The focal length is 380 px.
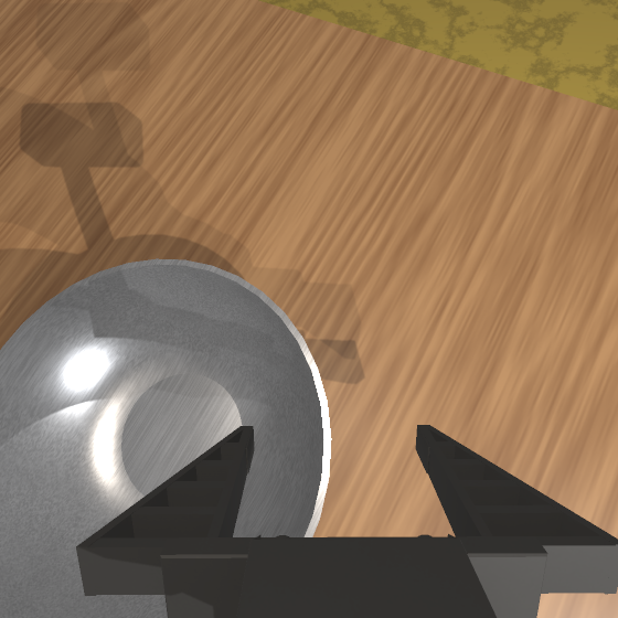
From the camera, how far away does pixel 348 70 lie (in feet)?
0.916

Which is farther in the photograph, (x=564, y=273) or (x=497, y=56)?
(x=497, y=56)

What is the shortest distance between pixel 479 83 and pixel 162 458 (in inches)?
12.42

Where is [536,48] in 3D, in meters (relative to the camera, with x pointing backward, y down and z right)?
(-1.274, -0.879, 0.767)

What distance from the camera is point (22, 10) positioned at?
1.123 feet

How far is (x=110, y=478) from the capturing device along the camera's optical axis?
20.8cm

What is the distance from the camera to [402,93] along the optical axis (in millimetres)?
268

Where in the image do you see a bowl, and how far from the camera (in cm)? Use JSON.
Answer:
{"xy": [142, 416], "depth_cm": 21.7}

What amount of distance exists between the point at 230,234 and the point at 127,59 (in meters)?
0.191

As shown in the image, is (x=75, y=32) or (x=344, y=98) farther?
(x=75, y=32)

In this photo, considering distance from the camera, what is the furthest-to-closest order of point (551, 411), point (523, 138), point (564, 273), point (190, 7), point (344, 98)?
point (190, 7) > point (344, 98) > point (523, 138) > point (564, 273) > point (551, 411)

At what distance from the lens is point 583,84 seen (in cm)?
121.2

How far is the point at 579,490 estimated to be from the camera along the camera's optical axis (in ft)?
0.609

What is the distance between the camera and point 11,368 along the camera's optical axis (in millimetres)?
190

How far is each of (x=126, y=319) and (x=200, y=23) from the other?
0.260m

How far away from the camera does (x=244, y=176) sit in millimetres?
262

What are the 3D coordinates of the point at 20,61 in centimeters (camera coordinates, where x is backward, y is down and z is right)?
(-32.3, -21.1, -24.6)

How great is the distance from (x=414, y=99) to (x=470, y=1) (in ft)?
5.087
